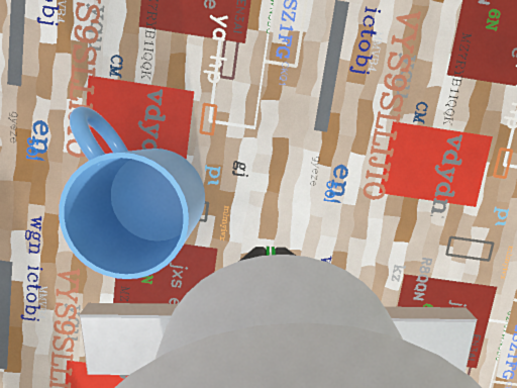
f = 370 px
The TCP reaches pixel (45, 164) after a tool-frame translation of 167 millimetres left, 3 millimetres up and 148 millimetres forward.
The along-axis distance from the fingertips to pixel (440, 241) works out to 141 millimetres.
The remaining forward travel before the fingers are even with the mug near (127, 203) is 140 millimetres.
